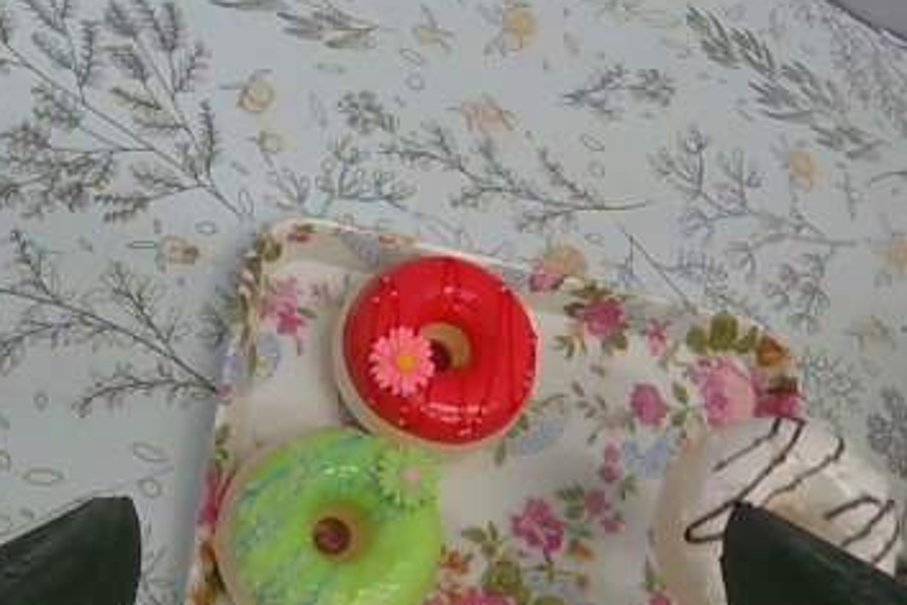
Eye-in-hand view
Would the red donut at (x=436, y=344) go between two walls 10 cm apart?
yes

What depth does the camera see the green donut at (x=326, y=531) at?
29.8 cm

